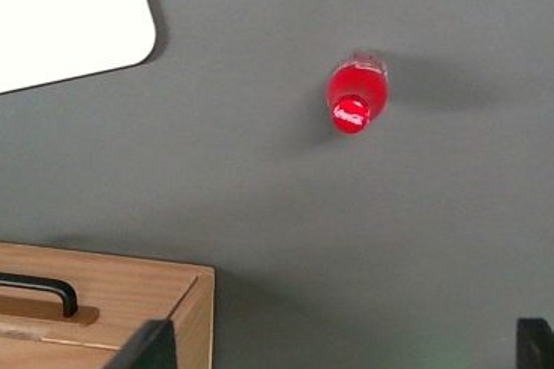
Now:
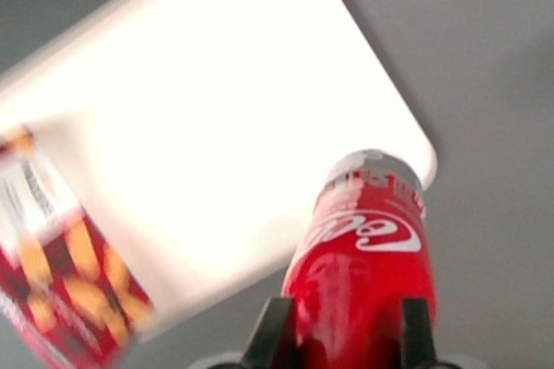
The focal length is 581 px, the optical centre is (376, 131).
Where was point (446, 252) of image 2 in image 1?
[141, 121]
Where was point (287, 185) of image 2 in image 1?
[24, 18]
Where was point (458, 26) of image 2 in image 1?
out of view
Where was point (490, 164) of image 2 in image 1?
[193, 58]
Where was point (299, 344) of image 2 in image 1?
moved
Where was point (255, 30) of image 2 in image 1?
out of view
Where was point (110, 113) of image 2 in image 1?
out of view
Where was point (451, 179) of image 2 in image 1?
[159, 60]
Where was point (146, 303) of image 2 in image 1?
out of view
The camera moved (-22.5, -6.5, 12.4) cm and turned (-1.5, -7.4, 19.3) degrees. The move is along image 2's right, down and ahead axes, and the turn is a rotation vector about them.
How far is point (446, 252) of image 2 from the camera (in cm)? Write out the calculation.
Same point in image 1: (141, 121)
Lens distortion: small
Without the rotation = (141, 121) rotated by (1.5, 7.4, -19.3) degrees = (230, 170)
Parallax in x = 230 - 446 = -216 px
Pixels from centre = 230 - 376 = -146 px
Depth = (focal length × move right - pixels from centre × move ahead) / parallax = (581 × (-22.5) - (-146) × 12.4) / (-216) = (-13072.5 - (-1810.4)) / (-216) = -11262.1 / (-216) = 52.1 cm
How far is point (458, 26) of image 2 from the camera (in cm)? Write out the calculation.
Same point in image 1: out of view, so can't triangulate
Depth ≈ 45.9 cm
